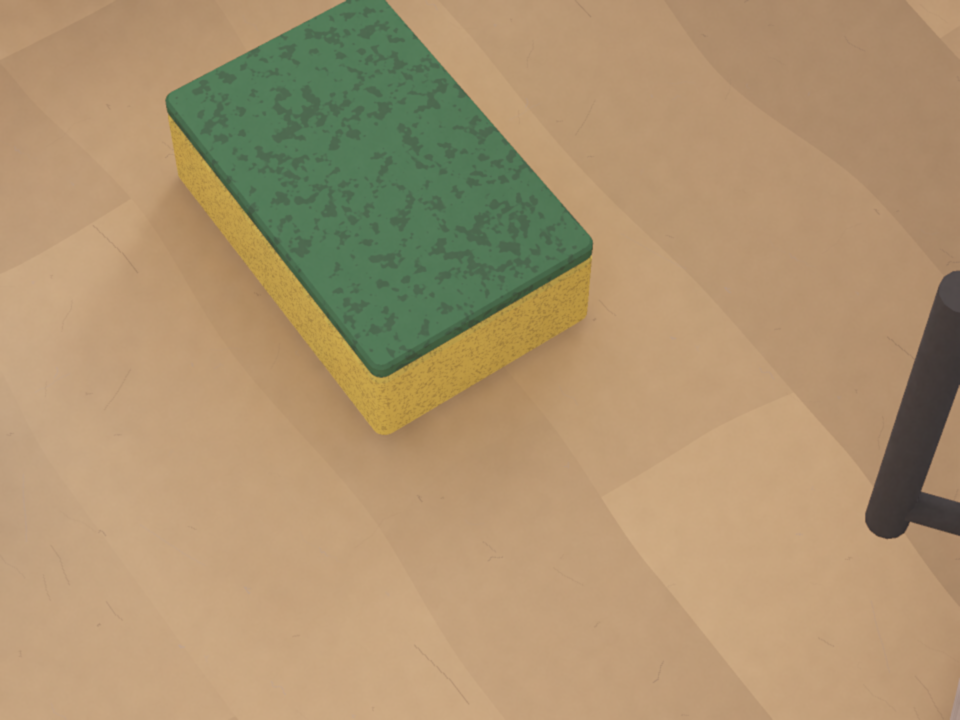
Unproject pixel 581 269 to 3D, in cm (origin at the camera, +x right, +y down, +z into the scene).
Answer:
(2.8, -2.5, 63.3)

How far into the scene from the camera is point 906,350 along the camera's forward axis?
0.66 metres

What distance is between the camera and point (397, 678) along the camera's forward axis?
0.60 metres

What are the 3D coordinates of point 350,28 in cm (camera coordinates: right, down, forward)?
(-3.7, -9.5, 66.6)

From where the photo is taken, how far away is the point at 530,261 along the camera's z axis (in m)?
0.62

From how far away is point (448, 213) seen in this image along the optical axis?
0.63 meters

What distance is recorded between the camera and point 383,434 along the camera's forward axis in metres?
0.64

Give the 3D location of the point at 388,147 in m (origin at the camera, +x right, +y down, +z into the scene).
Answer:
(-0.025, -0.059, 0.644)

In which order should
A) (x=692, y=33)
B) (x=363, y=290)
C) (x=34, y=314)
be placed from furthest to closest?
(x=692, y=33), (x=34, y=314), (x=363, y=290)

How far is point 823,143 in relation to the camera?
2.271ft

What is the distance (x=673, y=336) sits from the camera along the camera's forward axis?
2.154ft

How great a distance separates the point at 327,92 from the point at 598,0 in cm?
11.1

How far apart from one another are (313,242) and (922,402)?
0.19 metres

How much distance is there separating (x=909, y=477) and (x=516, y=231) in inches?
5.61

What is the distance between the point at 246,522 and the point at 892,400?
7.19 inches

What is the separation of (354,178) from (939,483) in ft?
0.59

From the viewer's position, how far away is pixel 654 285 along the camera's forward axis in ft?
2.18

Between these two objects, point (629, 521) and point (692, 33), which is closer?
point (629, 521)

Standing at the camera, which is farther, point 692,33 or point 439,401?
point 692,33

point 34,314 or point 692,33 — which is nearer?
point 34,314

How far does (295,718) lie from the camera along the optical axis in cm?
59.6

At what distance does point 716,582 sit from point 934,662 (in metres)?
0.06

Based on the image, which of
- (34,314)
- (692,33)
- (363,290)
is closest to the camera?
(363,290)
